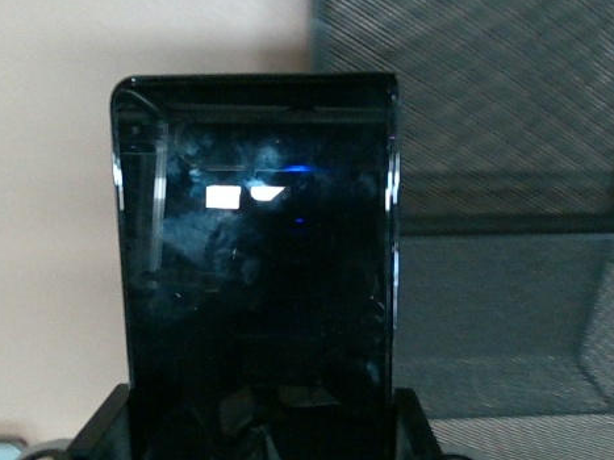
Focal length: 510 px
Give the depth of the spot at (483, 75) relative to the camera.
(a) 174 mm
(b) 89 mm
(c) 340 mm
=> (c)
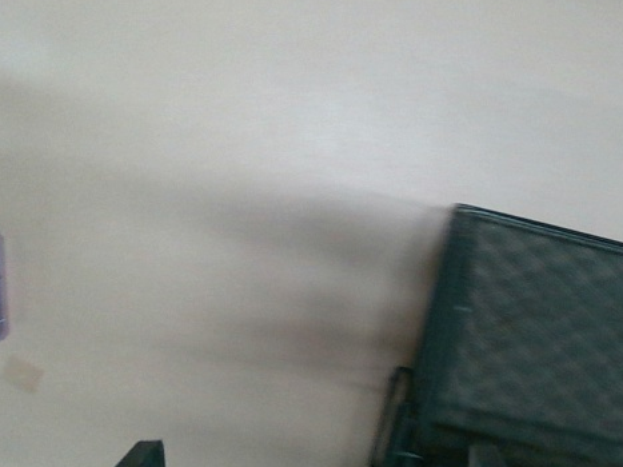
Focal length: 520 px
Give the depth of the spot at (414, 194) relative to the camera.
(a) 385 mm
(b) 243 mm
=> (a)
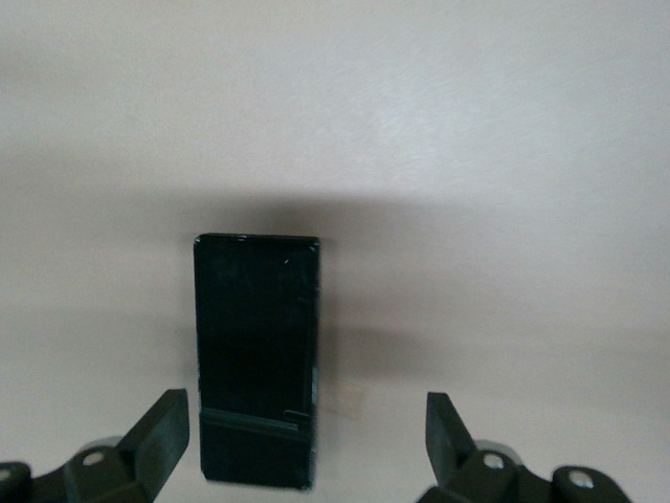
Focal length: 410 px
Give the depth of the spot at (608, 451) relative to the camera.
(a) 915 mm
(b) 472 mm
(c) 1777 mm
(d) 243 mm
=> (d)
